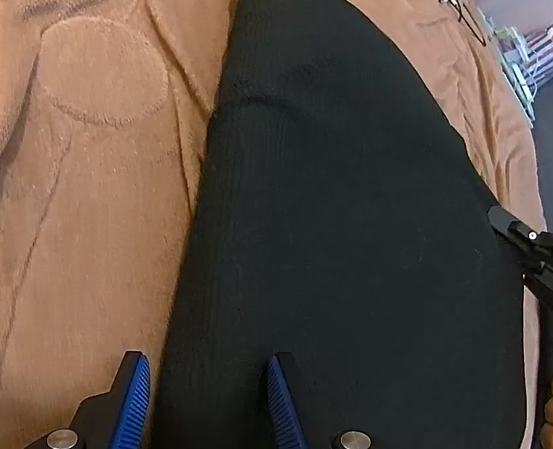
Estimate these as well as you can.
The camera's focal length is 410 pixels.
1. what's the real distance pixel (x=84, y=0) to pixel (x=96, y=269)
I get 10.6 centimetres.
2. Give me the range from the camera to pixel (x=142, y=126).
That's 13.1 centimetres.
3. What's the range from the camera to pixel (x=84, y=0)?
I'd say 12.8 centimetres.
